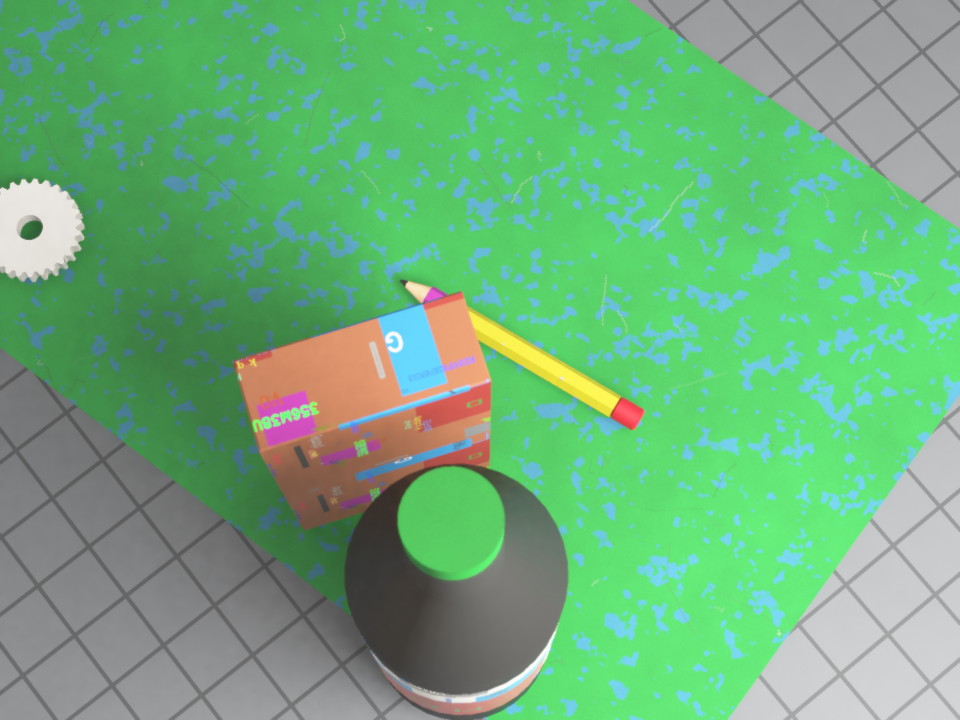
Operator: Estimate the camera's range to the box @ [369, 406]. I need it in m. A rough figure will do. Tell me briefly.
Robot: Around 0.68 meters.
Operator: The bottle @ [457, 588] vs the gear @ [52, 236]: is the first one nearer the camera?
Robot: Yes.
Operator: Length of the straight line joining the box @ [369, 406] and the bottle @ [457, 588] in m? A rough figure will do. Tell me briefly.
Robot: Just about 0.12 meters.
